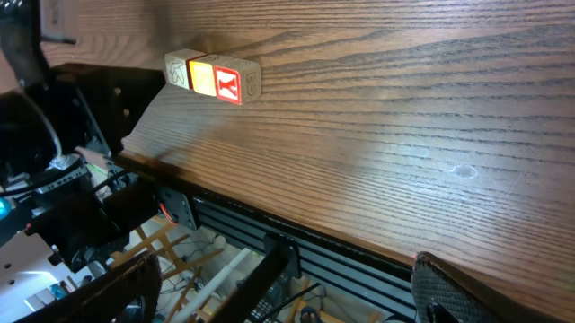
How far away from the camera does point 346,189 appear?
0.888ft

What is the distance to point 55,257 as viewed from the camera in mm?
335

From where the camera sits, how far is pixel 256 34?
0.816ft

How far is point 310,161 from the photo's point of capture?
11.00 inches

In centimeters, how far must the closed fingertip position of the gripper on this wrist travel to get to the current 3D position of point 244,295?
22.3

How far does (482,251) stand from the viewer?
222 millimetres

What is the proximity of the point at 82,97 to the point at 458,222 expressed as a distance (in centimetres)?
30.2

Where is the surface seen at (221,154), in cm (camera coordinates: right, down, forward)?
(-7.7, -0.7, 35.6)

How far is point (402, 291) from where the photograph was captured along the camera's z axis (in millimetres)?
261

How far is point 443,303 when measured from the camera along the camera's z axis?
0.255ft

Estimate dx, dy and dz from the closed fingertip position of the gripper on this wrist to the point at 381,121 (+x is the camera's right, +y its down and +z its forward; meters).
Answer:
(0.073, -0.064, 0.126)

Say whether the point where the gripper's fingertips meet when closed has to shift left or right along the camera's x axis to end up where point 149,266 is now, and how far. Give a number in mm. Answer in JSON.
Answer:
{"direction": "left", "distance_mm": 41}

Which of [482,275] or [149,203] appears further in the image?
[149,203]

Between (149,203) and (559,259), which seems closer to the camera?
(559,259)

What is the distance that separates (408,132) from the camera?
8.39 inches

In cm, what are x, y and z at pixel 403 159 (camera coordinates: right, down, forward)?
(9.2, -0.1, 22.4)

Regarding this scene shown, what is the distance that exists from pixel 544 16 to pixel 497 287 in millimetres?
196

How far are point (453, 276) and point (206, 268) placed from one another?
8.171ft

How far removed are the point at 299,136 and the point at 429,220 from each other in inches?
5.15

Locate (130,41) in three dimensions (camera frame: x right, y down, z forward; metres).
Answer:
(-0.191, -0.147, 0.358)

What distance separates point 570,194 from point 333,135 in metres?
0.157

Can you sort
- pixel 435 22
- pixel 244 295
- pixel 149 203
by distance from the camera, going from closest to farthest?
1. pixel 435 22
2. pixel 244 295
3. pixel 149 203

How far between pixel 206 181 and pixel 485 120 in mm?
329

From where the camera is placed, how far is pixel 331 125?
247mm

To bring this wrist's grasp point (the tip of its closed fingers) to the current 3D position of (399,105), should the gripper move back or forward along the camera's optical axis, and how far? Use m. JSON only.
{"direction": "forward", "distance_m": 0.113}

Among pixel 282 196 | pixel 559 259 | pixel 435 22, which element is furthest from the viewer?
pixel 282 196

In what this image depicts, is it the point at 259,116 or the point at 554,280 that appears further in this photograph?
the point at 259,116
